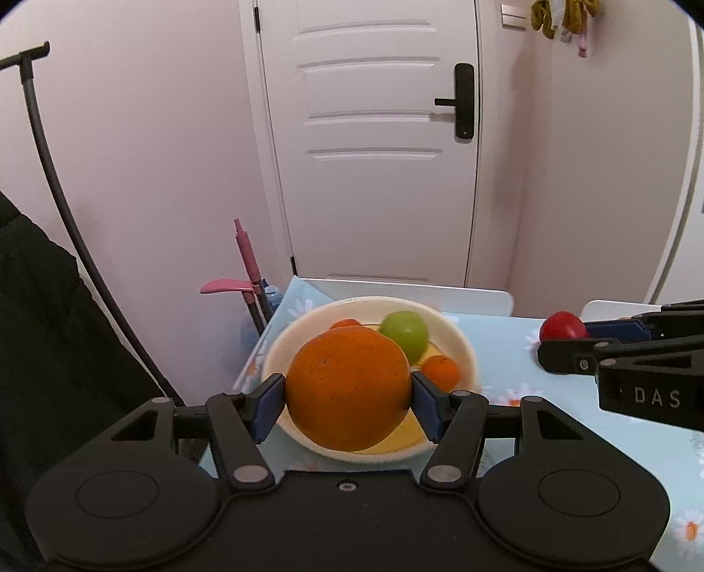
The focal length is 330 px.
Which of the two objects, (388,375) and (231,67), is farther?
(231,67)

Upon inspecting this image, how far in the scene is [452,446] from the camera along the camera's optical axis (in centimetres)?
6.9

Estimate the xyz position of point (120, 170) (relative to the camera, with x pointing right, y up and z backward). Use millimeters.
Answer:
(-499, 295, -548)

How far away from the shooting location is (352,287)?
0.40 metres

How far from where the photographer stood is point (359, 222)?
127.7 centimetres

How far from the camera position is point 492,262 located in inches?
49.64

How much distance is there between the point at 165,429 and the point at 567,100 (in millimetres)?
978

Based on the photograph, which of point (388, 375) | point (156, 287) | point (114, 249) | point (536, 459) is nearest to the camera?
point (536, 459)

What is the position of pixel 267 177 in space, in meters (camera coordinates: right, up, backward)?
(-0.320, 0.508, -1.213)

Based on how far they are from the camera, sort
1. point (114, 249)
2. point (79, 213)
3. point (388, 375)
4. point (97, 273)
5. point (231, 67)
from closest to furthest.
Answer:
point (388, 375), point (97, 273), point (79, 213), point (114, 249), point (231, 67)

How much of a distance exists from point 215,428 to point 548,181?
105.4 centimetres

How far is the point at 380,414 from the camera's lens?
125 millimetres

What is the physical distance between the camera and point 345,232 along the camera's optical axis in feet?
4.33

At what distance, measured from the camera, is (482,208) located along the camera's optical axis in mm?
1127

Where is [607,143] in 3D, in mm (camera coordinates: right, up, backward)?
(531, 330, -449)

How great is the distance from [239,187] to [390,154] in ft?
1.81

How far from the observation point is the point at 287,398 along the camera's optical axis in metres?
0.14

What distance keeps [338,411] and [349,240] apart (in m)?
1.25

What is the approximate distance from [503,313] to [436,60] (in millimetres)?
946

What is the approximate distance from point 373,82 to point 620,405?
116.0 cm

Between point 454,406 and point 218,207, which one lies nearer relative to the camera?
point 454,406

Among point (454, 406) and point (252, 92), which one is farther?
point (252, 92)

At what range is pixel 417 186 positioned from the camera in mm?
1137
